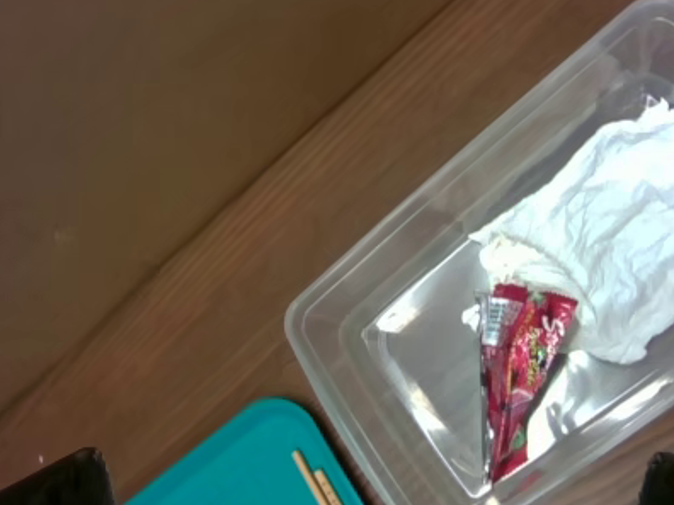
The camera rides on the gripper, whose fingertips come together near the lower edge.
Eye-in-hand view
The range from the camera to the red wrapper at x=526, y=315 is 0.365 m.
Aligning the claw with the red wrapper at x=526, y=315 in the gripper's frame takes 0.100 m right and 0.103 m down.
